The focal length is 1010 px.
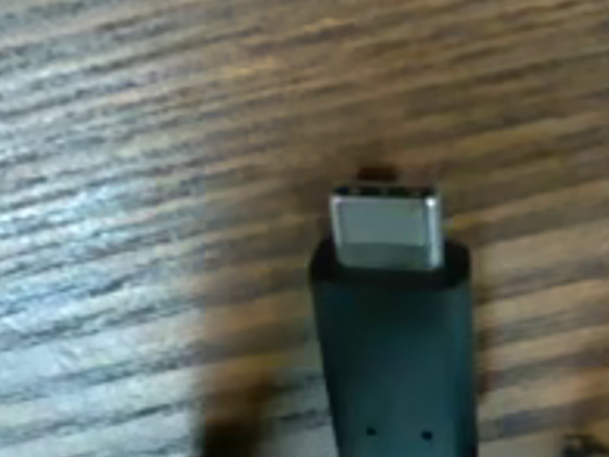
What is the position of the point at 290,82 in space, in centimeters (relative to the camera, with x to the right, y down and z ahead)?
(-0.1, -1.0, 7.2)

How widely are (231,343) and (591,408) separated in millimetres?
32

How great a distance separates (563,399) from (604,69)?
0.033 metres

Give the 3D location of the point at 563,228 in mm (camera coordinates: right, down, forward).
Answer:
(20, 0, 78)

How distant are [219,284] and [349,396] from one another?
14 mm

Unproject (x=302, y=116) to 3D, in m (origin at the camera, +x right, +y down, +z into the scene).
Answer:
(0.000, -0.008, 0.074)

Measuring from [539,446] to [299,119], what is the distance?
40 mm

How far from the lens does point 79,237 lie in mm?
82

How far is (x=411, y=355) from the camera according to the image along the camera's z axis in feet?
0.268

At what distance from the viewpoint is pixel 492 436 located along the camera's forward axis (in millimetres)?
92

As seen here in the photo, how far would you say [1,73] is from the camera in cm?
7.4

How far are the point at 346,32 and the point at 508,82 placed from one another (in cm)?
1.2

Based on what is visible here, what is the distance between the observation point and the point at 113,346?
89 millimetres

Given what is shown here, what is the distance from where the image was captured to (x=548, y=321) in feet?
0.274

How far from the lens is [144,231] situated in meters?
0.081

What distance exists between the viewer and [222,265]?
83 mm

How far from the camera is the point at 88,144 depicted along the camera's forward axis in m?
0.077
